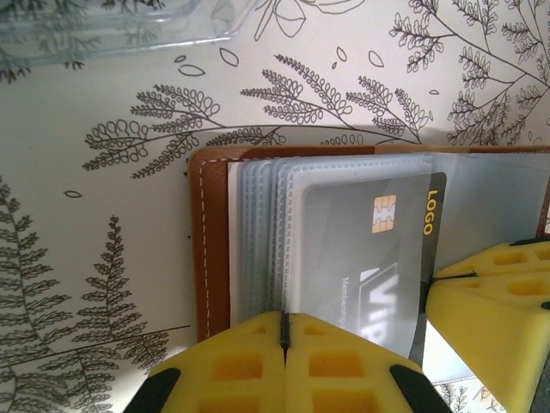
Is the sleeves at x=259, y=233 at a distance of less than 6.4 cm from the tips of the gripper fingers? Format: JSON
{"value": true}
